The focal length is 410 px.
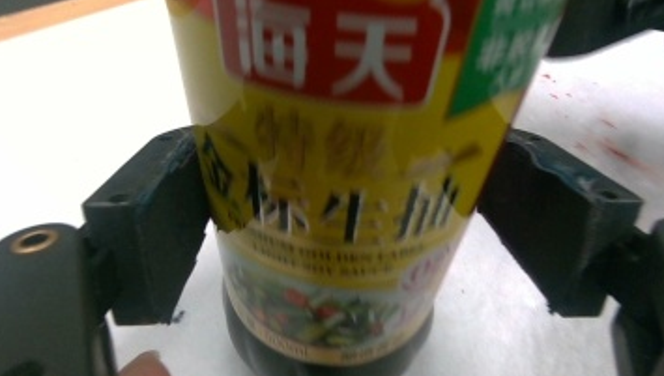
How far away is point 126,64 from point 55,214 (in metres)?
0.135

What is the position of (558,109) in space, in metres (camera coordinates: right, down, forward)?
(0.144, -0.050, 0.259)

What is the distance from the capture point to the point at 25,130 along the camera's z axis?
0.213 m

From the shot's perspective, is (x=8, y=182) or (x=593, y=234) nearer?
(x=593, y=234)

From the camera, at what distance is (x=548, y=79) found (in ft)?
0.948

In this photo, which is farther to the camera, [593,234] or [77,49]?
[77,49]

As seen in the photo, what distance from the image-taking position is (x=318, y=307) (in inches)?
2.97

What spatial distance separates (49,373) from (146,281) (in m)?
0.026

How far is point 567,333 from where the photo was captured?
14.8 cm

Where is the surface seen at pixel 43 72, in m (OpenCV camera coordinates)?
(-0.185, -0.075, 0.255)

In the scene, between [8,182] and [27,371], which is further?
[8,182]

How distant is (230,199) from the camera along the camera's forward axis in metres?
0.066

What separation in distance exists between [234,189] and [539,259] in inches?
2.40

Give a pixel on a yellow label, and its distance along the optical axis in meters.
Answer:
(341, 171), 0.053 meters

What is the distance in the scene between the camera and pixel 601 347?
14.6 cm

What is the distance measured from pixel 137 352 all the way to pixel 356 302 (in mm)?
96

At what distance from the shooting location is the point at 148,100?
0.240 metres

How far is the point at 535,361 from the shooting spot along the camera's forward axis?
5.53 inches
